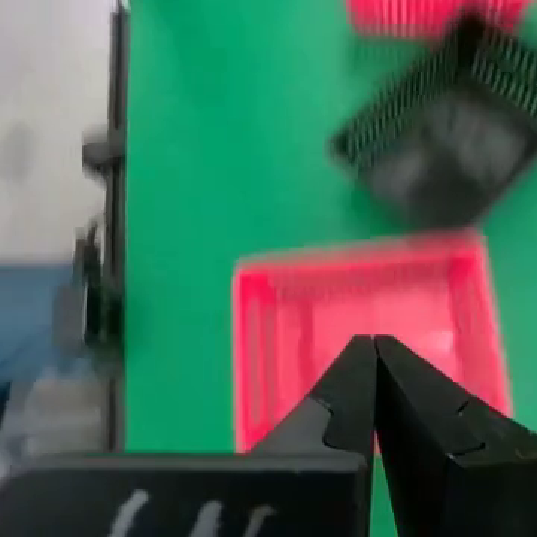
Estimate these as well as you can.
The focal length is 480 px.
* **object width the skewed black basket at (439, 143) (cm):** 13.9
* **distance camera to the red basket at (403, 288) (cm):** 33.1
